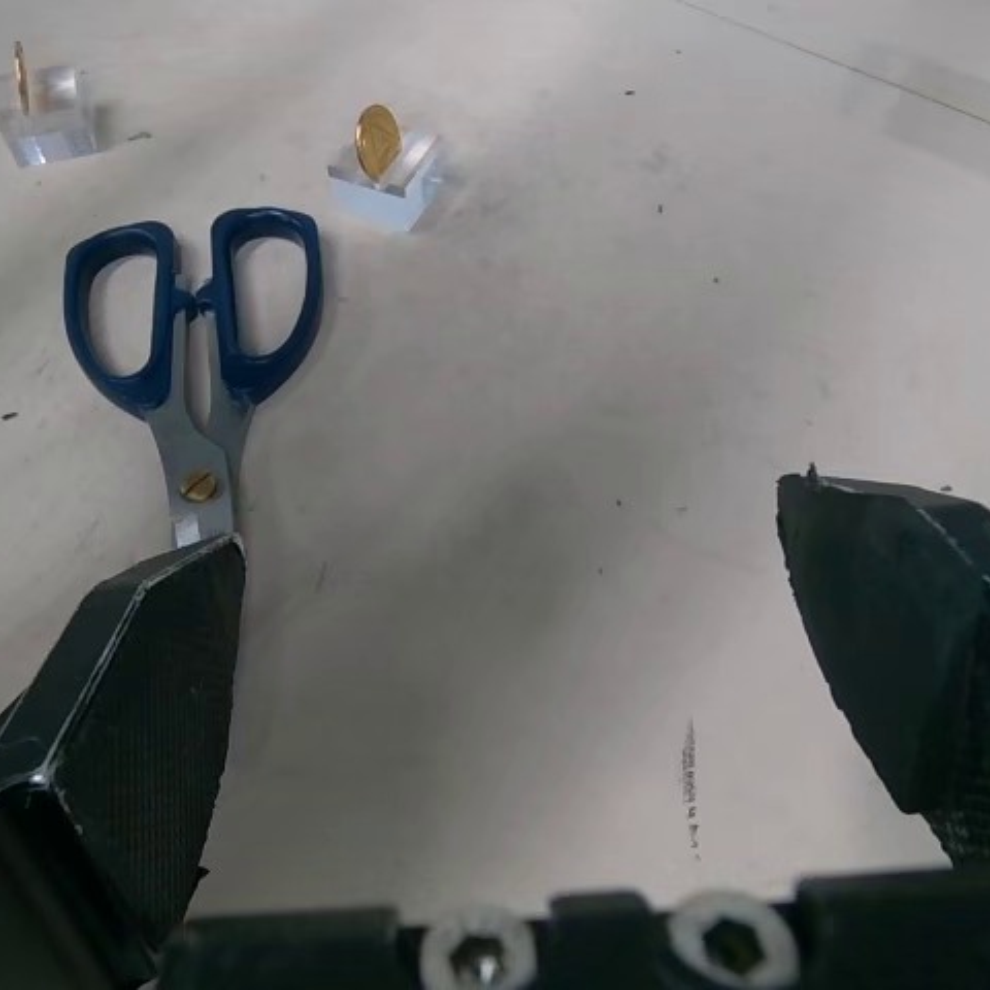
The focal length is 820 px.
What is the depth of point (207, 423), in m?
0.23
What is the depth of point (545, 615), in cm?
21.1
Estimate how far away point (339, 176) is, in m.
0.29
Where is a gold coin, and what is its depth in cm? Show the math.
Location: (376, 133)
Endpoints: (378, 106), (378, 180)
Size in the image = 180 - 106 = 74 px
Actual size ≈ 2.4 cm
Distance = focal length × actual size / size in the image = 820 × 2.4 / 74 = 26.6 cm
